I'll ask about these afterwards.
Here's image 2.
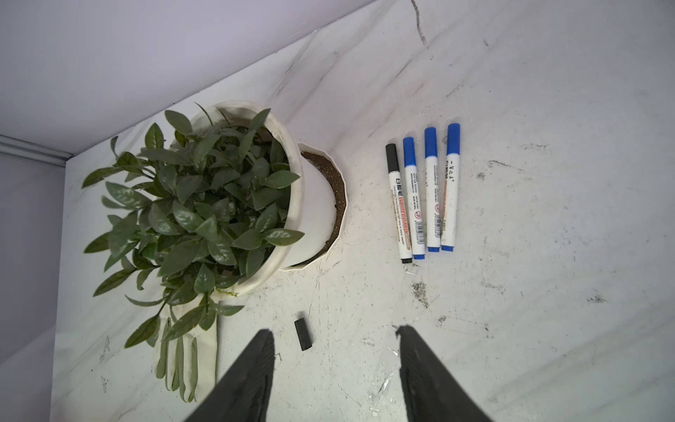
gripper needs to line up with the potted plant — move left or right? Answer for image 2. left
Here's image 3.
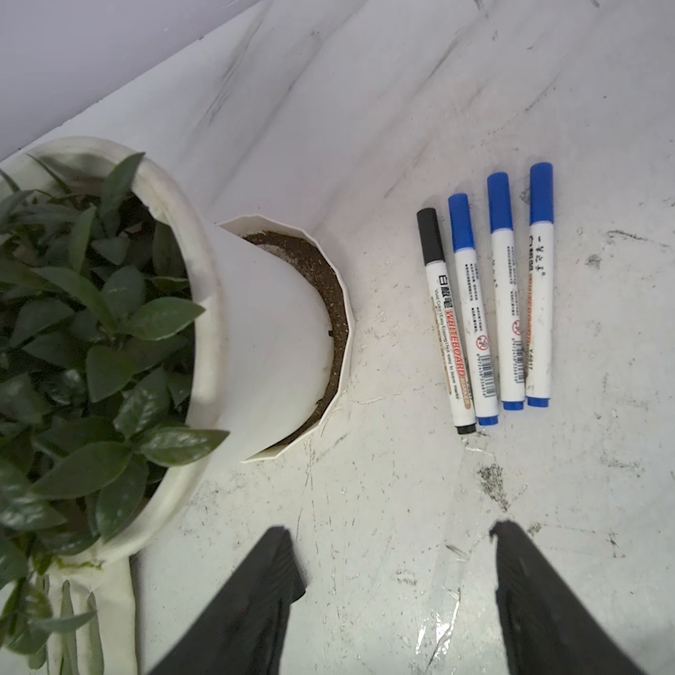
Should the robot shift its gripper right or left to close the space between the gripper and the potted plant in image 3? left
